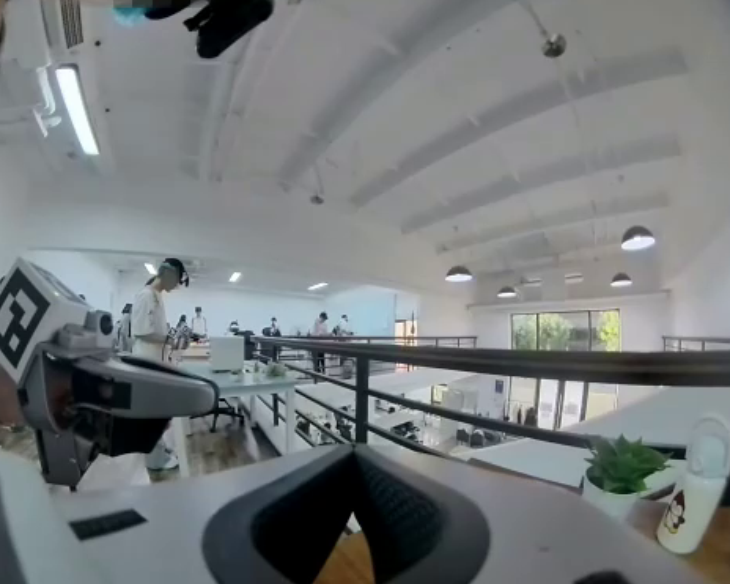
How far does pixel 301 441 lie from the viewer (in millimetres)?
1627

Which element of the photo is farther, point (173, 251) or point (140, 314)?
point (173, 251)

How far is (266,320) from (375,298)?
2.82 metres

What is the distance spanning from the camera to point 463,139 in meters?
2.98

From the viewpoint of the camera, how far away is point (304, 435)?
1.63 metres

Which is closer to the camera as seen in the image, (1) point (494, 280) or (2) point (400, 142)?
(2) point (400, 142)

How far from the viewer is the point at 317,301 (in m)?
5.72

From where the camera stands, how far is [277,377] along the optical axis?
1.53 metres

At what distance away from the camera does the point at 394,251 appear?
17.911 feet

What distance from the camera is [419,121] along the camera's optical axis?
2.85 metres

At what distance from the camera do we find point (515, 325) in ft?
19.15

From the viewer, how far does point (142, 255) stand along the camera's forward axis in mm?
2704

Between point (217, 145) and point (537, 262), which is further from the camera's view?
point (537, 262)

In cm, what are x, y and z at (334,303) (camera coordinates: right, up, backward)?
(-76.3, -26.6, -585.2)

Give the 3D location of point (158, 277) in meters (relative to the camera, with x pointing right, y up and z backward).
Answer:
(-1.699, 0.172, -1.576)

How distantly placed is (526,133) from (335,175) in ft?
9.68

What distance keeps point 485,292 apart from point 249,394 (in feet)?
22.20

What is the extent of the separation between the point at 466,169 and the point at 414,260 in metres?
2.56

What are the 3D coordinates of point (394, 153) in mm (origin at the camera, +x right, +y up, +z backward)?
(454, 2129, -3446)

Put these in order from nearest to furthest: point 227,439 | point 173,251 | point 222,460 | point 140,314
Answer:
point 140,314, point 222,460, point 227,439, point 173,251

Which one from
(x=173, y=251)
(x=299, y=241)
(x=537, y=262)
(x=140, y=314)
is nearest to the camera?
(x=140, y=314)

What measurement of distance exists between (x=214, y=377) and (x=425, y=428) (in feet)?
19.39

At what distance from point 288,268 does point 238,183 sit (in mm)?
1689
